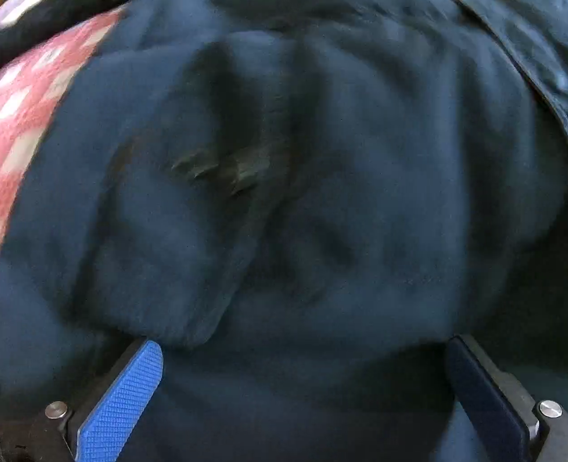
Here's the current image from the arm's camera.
Seen from the camera, the navy coat at pixel (327, 204) lies at a depth of 4.0 in.
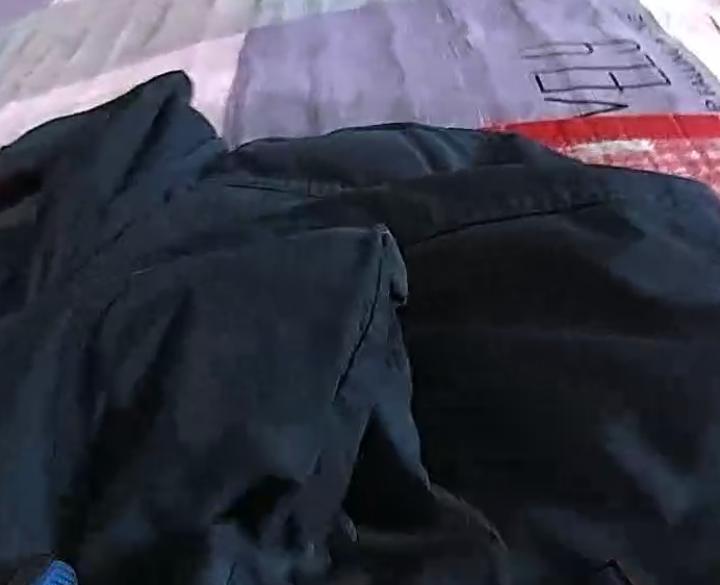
Seen from the camera, the point at (641, 330) lies at a depth of 5.9 in.
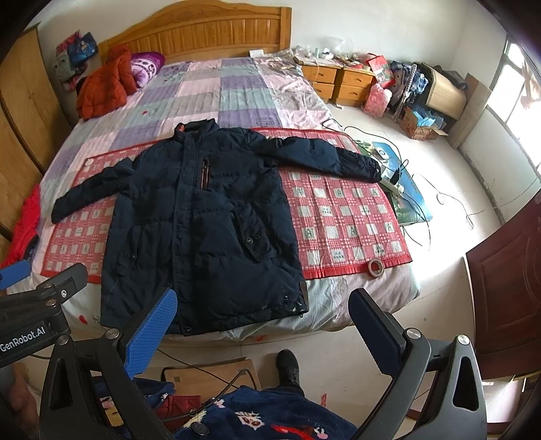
Seen from the camera, the red tape roll at pixel (375, 267) lies at a depth of 23.8 in.
